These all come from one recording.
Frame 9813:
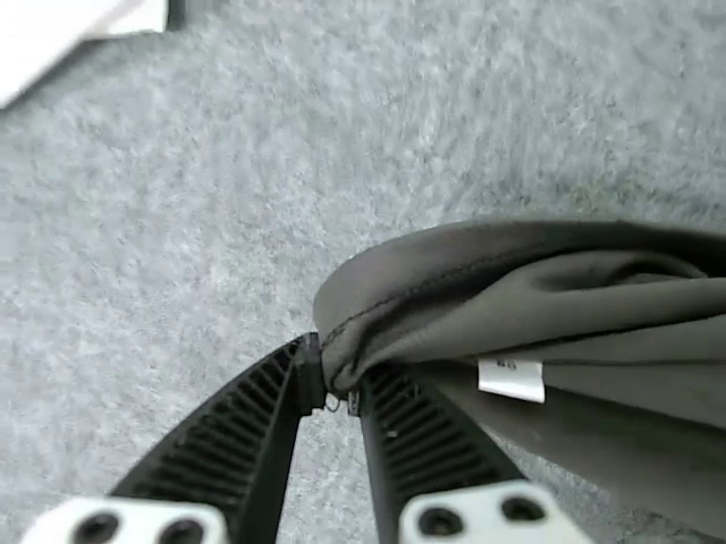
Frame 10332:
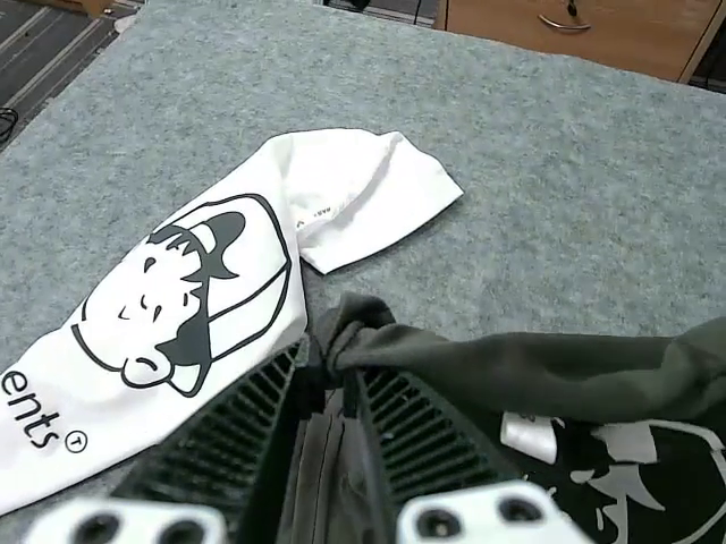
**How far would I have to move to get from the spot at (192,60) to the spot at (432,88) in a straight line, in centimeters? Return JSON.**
{"estimate_cm": 21.3}

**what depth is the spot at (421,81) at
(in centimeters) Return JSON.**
{"estimate_cm": 40.3}

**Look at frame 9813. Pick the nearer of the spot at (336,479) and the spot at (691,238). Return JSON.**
{"estimate": "spot at (691,238)"}

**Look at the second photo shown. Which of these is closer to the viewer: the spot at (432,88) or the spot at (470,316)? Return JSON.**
{"estimate": "spot at (470,316)"}

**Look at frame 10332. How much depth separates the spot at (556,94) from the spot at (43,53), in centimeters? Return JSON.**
{"estimate_cm": 125.6}

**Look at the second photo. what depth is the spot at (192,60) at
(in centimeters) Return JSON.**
{"estimate_cm": 45.4}

